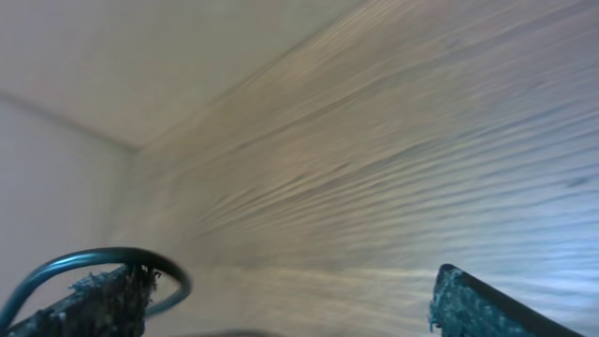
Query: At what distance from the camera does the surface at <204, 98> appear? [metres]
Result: Roughly 0.716m
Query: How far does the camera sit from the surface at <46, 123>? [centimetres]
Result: Roughly 88.5cm
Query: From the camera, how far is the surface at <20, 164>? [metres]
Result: Roughly 0.833m
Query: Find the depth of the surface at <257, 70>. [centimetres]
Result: Roughly 60.3cm
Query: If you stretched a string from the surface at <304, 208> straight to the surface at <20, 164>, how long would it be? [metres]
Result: Roughly 0.902m
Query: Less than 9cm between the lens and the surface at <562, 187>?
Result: No
